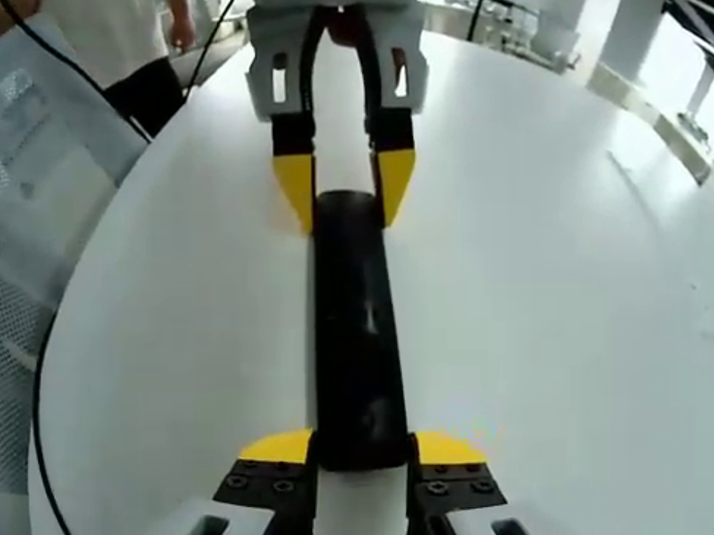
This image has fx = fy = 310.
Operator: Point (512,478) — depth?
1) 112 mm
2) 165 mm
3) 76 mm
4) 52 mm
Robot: 1) 112 mm
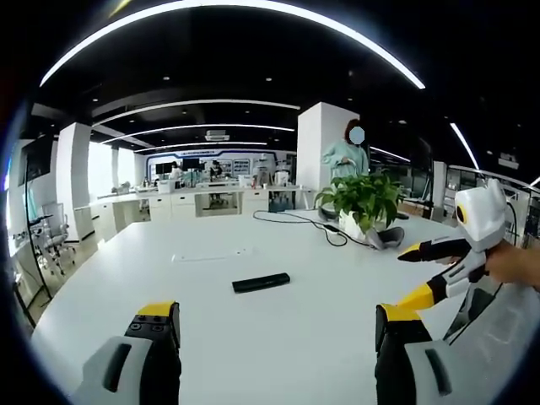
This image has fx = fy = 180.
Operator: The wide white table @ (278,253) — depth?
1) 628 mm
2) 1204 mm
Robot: 1) 628 mm
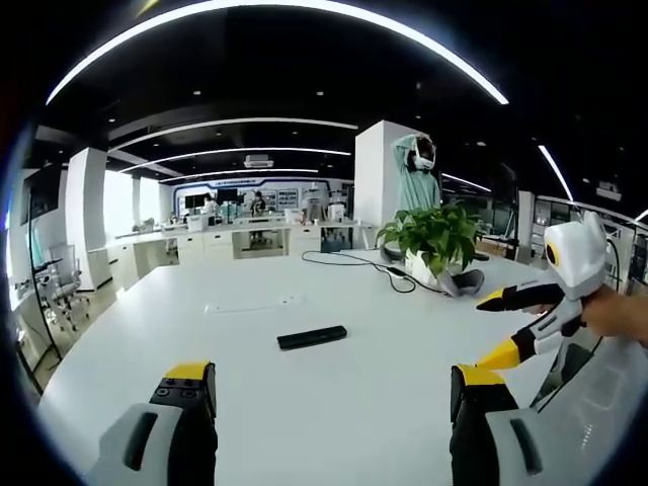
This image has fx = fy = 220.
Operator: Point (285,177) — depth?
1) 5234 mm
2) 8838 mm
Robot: 1) 5234 mm
